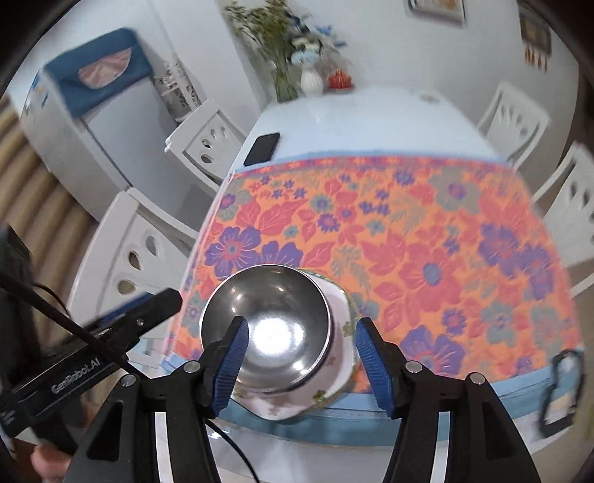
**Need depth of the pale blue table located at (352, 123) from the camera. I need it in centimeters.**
~58.0 centimeters

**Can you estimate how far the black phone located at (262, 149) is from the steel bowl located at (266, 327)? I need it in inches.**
~21.3 inches

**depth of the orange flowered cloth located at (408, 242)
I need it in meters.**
~0.333 meters

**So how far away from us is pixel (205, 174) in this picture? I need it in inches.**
~24.3 inches

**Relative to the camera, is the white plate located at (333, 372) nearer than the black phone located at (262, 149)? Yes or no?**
yes

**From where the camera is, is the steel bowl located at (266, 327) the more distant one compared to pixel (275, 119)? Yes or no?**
no

